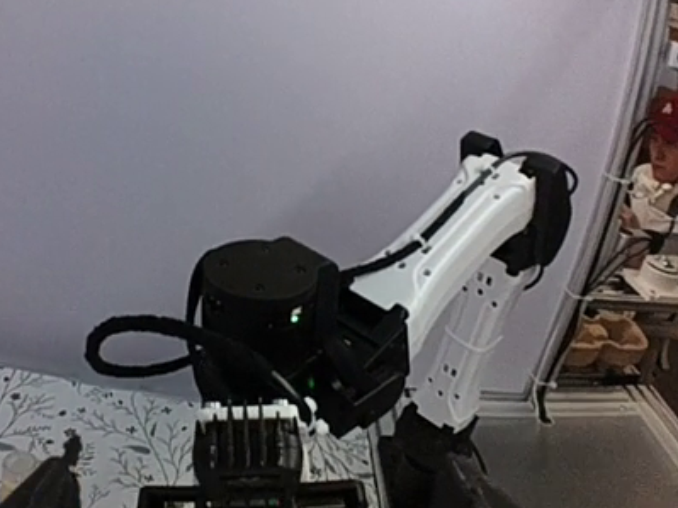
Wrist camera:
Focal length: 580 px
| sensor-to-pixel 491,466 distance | 76.0 cm |
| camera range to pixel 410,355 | 38.0 cm |
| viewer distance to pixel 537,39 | 68.0 cm |
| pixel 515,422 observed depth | 86.0 cm |
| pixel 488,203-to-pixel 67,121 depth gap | 22.6 cm |
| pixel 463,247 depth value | 41.3 cm |
